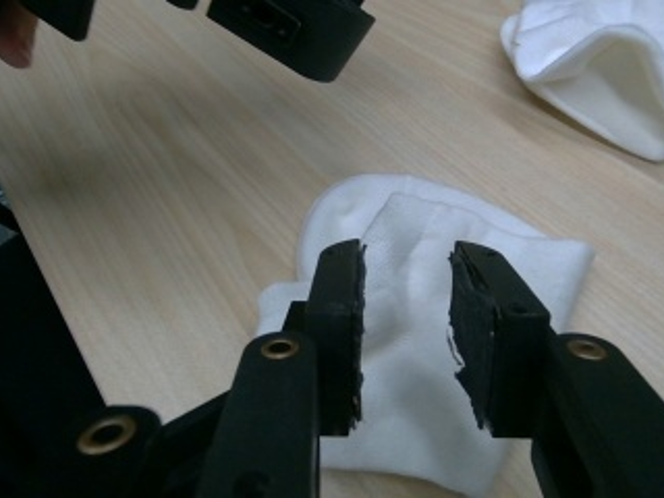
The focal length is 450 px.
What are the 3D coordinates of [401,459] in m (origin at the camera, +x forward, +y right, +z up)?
(0.126, 0.020, -0.060)

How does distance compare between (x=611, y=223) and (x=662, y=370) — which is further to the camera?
(x=611, y=223)

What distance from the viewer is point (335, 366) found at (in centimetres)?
7.3

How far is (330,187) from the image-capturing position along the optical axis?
178mm

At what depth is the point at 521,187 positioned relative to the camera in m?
0.17

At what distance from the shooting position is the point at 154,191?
0.20 metres

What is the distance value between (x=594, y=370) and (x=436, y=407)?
0.07m

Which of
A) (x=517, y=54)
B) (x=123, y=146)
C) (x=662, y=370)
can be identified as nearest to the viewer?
(x=662, y=370)

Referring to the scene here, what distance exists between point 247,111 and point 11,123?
0.396 feet

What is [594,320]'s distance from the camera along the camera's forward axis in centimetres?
13.7

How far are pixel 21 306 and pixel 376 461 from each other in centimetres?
22.4

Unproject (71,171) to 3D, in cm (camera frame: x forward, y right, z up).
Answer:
(21.0, -11.6, 3.5)

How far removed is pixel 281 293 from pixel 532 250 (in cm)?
8.7

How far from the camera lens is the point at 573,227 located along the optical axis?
155 mm

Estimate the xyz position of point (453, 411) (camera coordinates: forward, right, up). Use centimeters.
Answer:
(12.5, 3.4, -4.6)

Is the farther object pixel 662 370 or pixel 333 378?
pixel 662 370

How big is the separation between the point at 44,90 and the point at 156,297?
151mm

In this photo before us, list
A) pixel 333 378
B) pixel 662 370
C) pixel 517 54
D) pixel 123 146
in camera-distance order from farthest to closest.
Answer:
pixel 123 146, pixel 517 54, pixel 662 370, pixel 333 378

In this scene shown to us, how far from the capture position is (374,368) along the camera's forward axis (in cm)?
13.4

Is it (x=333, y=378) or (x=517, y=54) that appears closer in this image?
(x=333, y=378)

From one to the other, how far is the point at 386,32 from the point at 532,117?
0.293ft

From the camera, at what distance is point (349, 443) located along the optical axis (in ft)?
0.43

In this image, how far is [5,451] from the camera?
21.8 cm
